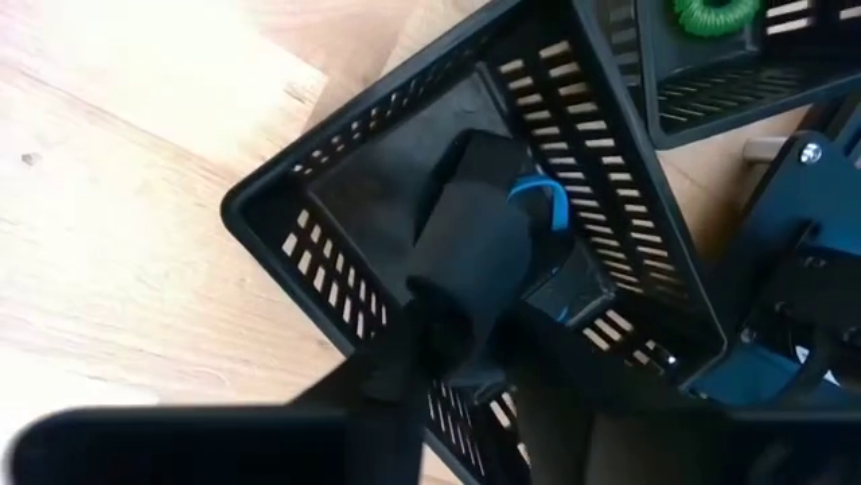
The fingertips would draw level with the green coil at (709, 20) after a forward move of 10.0 centimetres.
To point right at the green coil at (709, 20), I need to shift 10.3 centimetres to the right and 7.7 centimetres up.
